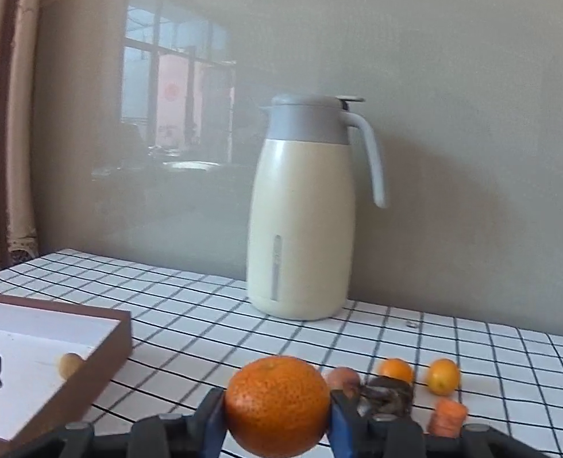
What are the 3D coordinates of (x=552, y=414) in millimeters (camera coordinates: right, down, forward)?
(266, 168, 326)

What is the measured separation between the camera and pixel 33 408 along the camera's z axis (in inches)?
11.61

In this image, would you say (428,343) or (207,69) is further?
(207,69)

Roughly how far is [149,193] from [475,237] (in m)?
0.53

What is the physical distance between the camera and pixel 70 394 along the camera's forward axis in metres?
0.28

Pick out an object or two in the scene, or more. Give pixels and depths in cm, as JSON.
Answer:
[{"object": "shallow brown box", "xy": [103, 361], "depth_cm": 33.9}]

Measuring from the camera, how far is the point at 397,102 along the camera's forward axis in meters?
0.57

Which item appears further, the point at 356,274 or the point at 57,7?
the point at 57,7

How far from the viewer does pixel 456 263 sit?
56.8 cm

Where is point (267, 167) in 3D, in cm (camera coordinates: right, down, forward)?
(-1.7, -7.5, 51.5)

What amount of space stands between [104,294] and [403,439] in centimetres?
56.0

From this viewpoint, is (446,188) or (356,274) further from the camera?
(356,274)

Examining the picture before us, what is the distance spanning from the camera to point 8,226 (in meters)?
0.74

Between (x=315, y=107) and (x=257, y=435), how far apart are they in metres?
0.42

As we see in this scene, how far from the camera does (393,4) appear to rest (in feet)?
1.79

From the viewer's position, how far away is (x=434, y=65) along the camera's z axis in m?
0.54

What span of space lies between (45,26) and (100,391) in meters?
0.82

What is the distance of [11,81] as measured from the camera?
27.18 inches
